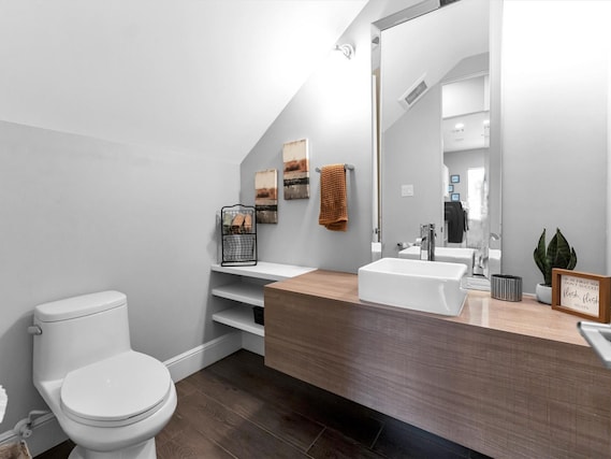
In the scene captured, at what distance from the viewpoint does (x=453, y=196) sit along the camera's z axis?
1.54 metres

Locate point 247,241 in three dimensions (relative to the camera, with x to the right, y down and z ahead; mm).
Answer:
(-465, 93, 2316)

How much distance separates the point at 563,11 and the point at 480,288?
4.04 feet

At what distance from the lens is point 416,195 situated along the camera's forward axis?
5.47 feet

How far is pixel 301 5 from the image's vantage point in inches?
65.2

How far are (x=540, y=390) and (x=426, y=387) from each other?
1.09ft

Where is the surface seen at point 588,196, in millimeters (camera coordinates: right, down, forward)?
(1157, -137, 1264)

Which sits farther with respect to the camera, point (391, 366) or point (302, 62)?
point (302, 62)

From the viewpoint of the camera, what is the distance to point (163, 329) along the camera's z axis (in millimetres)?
1917

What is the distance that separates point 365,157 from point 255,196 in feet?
3.09

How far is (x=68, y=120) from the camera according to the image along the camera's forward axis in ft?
4.74

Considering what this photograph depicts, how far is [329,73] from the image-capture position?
76.2 inches

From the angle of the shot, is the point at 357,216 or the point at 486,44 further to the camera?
the point at 357,216

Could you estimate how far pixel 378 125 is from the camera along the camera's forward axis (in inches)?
69.5

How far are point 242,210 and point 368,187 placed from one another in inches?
41.2

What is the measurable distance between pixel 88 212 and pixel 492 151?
2.09 metres

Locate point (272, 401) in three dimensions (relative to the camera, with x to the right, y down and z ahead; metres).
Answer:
(-0.21, 1.04, 1.78)

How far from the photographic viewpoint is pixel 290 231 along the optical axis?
7.10ft

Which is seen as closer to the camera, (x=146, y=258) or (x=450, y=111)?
(x=450, y=111)

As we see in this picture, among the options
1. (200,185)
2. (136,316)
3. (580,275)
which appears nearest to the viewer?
(580,275)

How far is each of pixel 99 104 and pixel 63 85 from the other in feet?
0.54

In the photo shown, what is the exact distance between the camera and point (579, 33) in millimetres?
1255

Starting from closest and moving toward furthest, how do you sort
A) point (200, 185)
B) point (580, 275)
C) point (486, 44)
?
point (580, 275)
point (486, 44)
point (200, 185)
